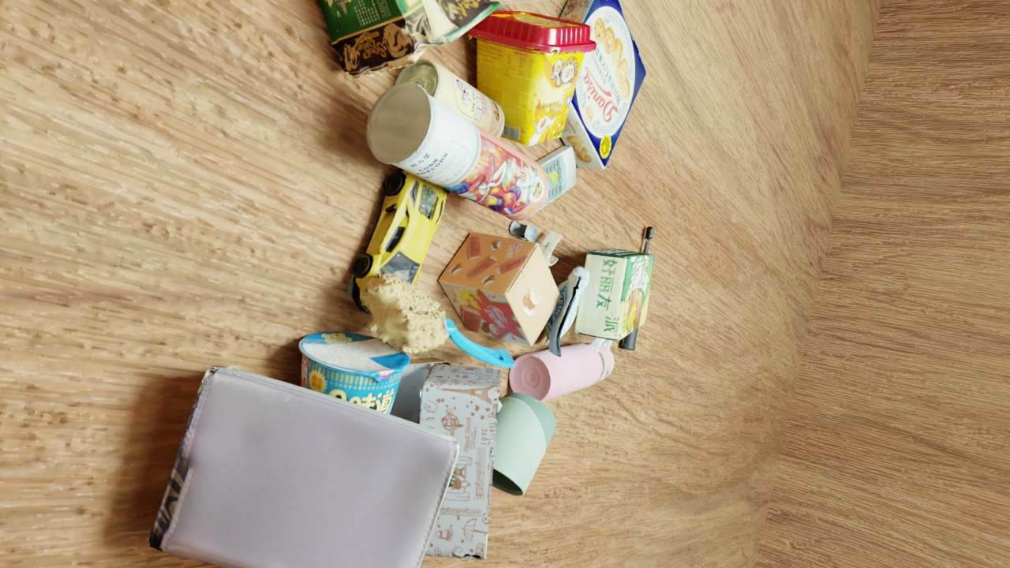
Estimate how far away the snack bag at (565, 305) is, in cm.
91.1
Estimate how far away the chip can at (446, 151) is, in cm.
69.6
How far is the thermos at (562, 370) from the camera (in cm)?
101.1
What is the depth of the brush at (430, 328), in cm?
73.4
